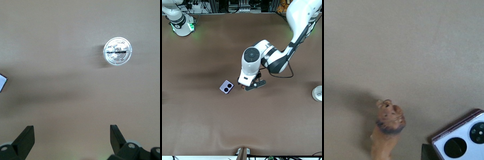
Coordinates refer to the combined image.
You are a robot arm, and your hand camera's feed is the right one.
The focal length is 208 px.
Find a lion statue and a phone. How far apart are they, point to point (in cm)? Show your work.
Lion statue: pixel (385, 136), depth ≈ 23.7 cm
Phone: pixel (471, 141), depth ≈ 28.2 cm
Difference in the image plane ≈ 12.2 cm
Depth difference = 28.2 − 23.7 = 4.5 cm
Distance = √(difference in the image plane² + depth difference²) = √(12.2² + 4.5²) = 13.0 cm
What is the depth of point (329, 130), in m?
0.291
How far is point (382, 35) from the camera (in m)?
0.272
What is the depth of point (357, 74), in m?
0.279
